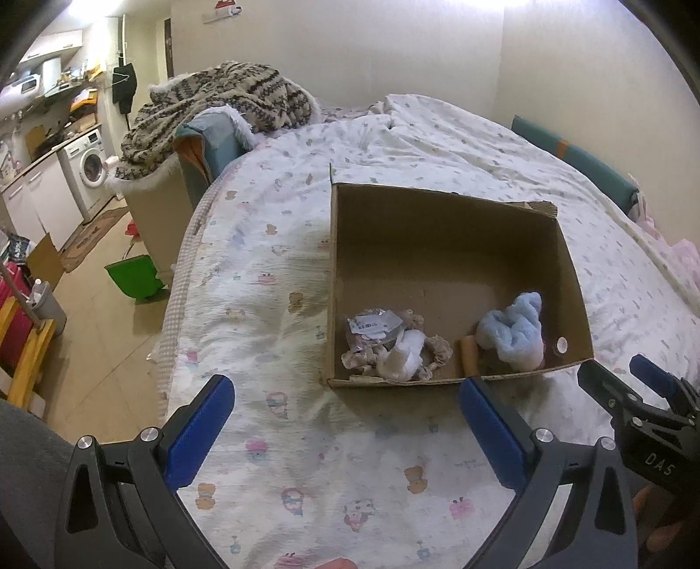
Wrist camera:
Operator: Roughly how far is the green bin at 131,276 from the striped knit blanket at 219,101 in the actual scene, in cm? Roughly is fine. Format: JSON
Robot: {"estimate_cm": 77}
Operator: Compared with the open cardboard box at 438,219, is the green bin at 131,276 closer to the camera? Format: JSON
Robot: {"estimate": false}
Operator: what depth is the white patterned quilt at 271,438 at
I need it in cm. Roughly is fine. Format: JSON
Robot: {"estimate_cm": 22}
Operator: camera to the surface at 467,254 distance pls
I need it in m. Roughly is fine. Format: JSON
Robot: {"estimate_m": 0.34}
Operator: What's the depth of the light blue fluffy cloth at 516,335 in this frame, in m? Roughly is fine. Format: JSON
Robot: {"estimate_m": 0.24}
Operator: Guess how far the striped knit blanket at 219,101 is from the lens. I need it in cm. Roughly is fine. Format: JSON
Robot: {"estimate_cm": 47}
